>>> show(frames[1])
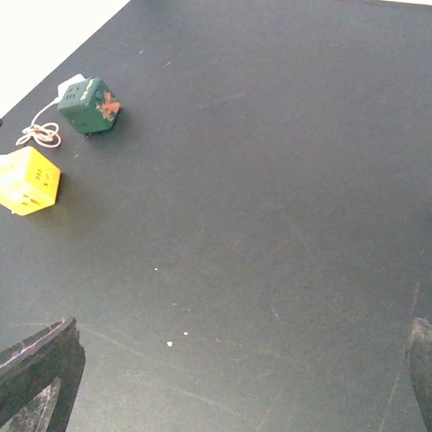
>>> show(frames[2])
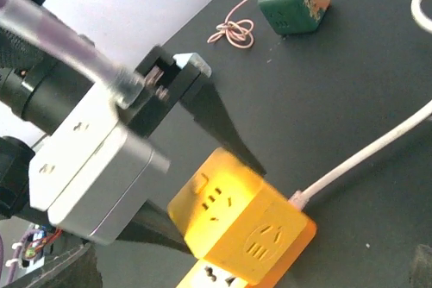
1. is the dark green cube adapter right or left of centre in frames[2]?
Right
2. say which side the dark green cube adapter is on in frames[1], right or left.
Left
